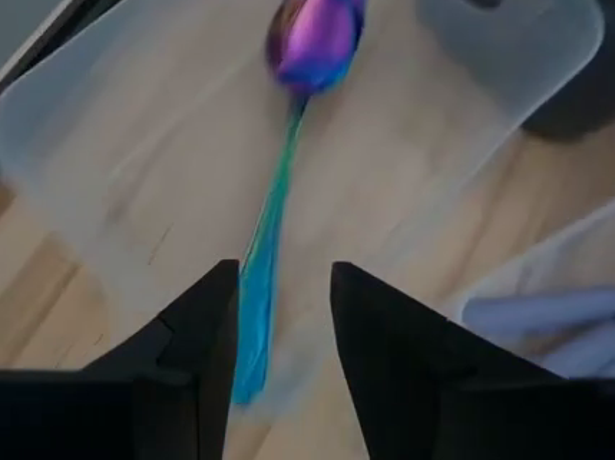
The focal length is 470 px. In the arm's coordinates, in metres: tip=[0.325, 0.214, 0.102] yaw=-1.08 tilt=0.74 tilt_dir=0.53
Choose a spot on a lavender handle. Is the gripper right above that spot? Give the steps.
Lavender handle: at (521, 314)
Spot straight below the gripper: (284, 338)
Gap right in the image ~ 0.105 m
Gap up in the image ~ 0.010 m
Image right, in the arm's axes = (cos(yaw), sin(yaw)) = (cos(-1.08), sin(-1.08)) = (0.471, -0.882)
Image up, in the arm's axes = (-sin(yaw), cos(yaw)) = (0.882, 0.471)
Move = gap right * image right + gap up * image up = 0.105 * (0.471, -0.882) + 0.010 * (0.882, 0.471) = (0.058, -0.088) m
Goal = tip + move = (0.325, 0.214) + (0.058, -0.088) = (0.383, 0.126) m
Distance to move = sqrt(0.058**2 + (-0.088)**2) = 0.105 m
Lined up (within 0.02 m)? 0.105 >= 0.02, so no
